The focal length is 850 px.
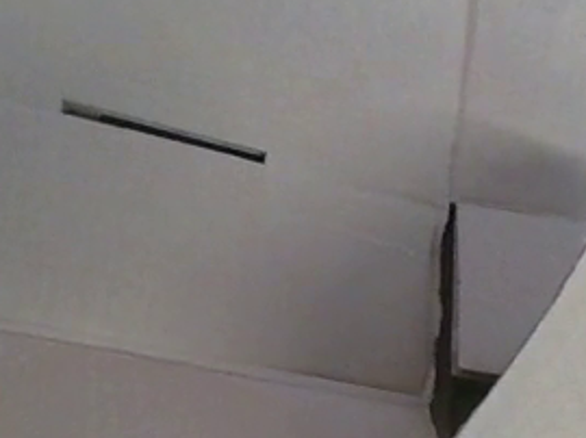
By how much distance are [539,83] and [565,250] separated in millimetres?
58

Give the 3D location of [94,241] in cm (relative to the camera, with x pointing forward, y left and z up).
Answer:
(22.9, 5.3, -0.6)

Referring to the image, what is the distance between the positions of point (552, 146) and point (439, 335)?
0.245ft

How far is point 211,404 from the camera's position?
0.206 meters

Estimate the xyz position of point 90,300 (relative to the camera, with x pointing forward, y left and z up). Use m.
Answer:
(0.223, 0.054, -0.022)

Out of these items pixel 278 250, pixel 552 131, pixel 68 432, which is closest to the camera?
pixel 68 432

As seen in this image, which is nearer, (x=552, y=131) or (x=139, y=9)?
(x=139, y=9)

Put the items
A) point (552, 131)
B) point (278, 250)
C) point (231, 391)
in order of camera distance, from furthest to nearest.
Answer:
point (552, 131)
point (278, 250)
point (231, 391)

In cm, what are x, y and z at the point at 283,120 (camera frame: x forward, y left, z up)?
(26.0, 0.3, 2.9)

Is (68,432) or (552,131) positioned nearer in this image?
(68,432)

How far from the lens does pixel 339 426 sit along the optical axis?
0.219 meters

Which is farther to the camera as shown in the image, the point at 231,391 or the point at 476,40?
the point at 476,40

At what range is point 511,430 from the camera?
0.189 meters

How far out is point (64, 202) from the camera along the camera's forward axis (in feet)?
0.753

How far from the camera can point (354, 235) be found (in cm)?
25.6

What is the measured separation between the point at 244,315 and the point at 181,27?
87 millimetres

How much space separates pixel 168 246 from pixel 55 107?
0.159ft

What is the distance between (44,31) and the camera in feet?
0.795

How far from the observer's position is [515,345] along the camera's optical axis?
0.243 m

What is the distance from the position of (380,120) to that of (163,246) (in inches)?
3.20

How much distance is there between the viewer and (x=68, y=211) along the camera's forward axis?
0.229m

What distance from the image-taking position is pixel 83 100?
24.0 centimetres

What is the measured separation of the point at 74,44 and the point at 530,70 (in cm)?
14.5
